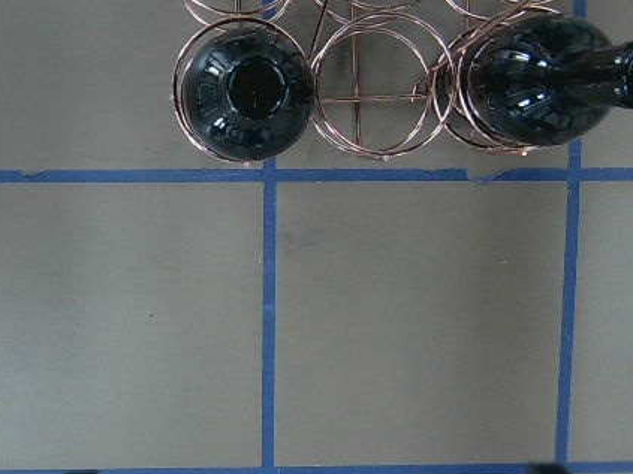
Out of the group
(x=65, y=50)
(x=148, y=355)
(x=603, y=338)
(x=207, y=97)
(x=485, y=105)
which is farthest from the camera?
(x=603, y=338)

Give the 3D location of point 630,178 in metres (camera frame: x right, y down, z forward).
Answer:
(0.244, -0.046, 0.559)

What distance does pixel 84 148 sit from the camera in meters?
0.51

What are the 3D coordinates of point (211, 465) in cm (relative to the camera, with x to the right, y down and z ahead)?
(-8.4, 18.3, 55.2)

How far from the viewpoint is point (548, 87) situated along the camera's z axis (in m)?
0.36

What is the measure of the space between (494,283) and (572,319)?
0.229ft

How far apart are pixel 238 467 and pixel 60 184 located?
10.38 inches

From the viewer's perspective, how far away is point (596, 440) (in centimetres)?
58.1

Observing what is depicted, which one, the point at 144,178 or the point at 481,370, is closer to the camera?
the point at 144,178

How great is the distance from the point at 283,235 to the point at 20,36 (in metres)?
0.25

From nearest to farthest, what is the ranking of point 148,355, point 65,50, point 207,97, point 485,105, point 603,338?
1. point 207,97
2. point 485,105
3. point 65,50
4. point 148,355
5. point 603,338

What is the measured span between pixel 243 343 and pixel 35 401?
0.17 metres

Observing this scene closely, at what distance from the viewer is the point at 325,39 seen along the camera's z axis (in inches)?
20.64

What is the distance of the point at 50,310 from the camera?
0.53 meters

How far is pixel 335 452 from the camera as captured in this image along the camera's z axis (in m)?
0.56

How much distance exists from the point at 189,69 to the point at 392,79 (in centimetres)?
20.0

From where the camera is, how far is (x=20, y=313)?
1.714ft

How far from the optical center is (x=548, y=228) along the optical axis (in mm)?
557

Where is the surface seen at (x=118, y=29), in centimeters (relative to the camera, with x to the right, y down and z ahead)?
(-14.8, -15.6, 50.6)

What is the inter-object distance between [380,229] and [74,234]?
9.33 inches

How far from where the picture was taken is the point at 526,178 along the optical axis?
1.805 ft

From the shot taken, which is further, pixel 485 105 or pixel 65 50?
pixel 65 50

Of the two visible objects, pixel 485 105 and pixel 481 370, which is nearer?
pixel 485 105
